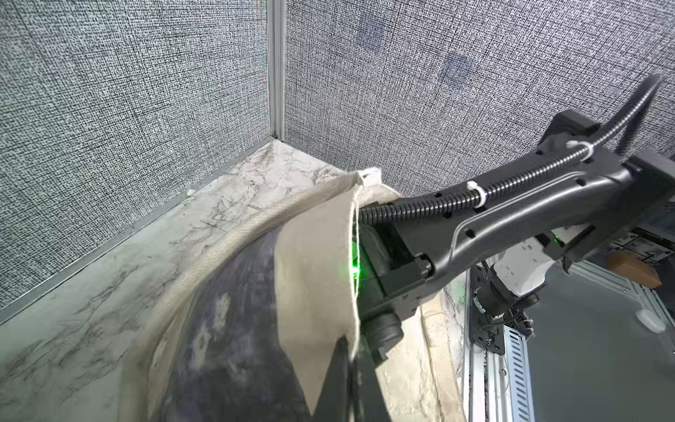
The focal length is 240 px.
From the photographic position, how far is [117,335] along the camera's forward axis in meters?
0.36

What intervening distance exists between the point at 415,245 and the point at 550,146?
14.0cm

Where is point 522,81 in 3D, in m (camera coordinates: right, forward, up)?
(0.398, 0.517, 0.271)

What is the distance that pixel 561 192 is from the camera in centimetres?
15.6

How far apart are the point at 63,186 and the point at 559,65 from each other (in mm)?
922

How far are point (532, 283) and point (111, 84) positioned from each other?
74.5 cm

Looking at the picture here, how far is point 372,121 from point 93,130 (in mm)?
593

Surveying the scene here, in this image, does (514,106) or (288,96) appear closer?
(514,106)

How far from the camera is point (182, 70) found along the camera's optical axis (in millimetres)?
467

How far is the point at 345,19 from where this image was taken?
57.7cm

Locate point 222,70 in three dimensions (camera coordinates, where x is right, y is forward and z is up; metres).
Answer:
(-0.277, 0.546, 0.310)

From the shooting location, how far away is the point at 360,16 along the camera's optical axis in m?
0.56

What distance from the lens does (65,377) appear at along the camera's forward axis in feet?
1.04

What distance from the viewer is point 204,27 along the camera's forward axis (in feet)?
1.55

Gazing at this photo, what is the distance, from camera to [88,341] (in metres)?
0.35

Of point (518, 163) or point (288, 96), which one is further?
point (288, 96)

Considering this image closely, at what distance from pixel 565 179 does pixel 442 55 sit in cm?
50.5

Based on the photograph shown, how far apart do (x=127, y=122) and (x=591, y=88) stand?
899 millimetres

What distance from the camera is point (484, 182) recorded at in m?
0.16

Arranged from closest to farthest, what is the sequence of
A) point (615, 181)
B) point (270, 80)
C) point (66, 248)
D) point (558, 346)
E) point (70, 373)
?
1. point (615, 181)
2. point (70, 373)
3. point (66, 248)
4. point (558, 346)
5. point (270, 80)

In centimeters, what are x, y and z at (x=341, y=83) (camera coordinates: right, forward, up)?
(0.0, 66.3, 34.2)

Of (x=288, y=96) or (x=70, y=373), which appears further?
(x=288, y=96)

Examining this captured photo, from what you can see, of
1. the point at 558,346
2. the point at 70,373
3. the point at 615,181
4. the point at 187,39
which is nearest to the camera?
the point at 615,181
